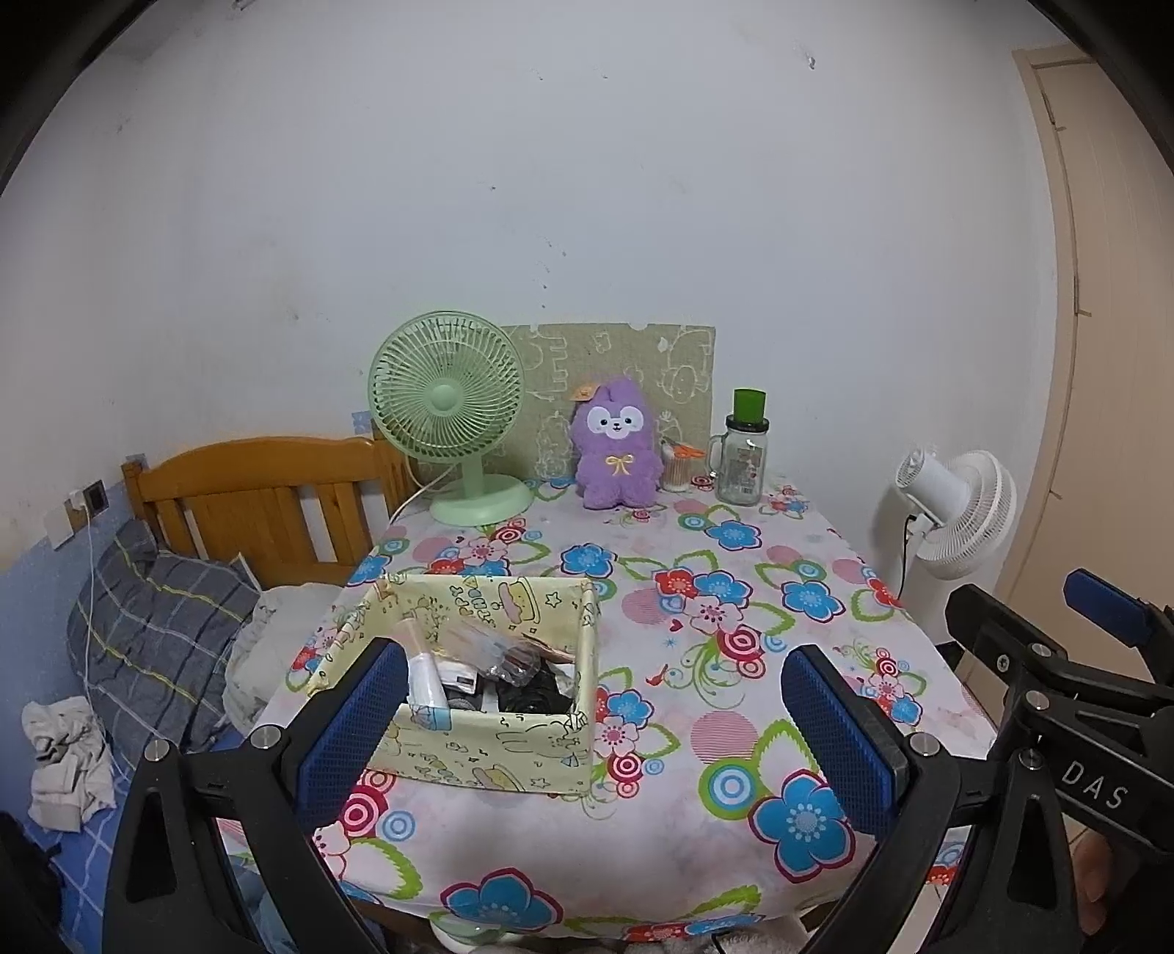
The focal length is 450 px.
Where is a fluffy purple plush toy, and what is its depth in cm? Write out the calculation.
Position in the image: (621, 465)
Edges: (577, 448), (653, 439)
Apparent size = sqrt((653 - 577)^2 + (448 - 439)^2) = 77 px
Physical size ≈ 12.4 cm
Depth = focal length * physical size / apparent size = 450 * 12.4 / 77 = 72.5 cm
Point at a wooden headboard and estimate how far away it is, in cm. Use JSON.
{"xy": [238, 488], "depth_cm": 78.9}
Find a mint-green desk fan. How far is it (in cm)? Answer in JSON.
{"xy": [446, 376], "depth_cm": 54.2}
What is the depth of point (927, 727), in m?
0.29
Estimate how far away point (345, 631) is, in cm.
30.8
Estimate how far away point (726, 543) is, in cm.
61.3
